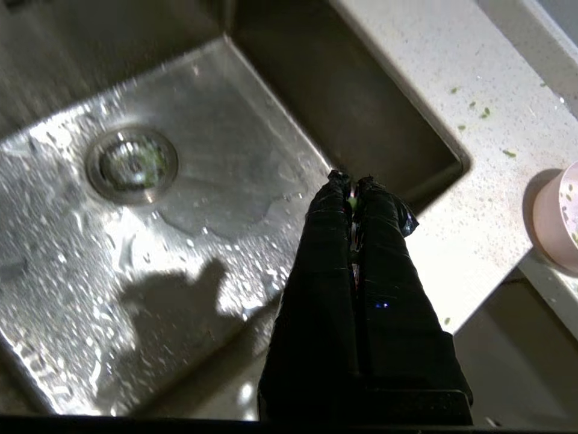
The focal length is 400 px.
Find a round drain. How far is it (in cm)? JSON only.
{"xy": [131, 161], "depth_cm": 52.3}
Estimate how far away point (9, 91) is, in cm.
43.1
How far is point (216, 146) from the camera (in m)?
0.560
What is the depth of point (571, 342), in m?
0.458
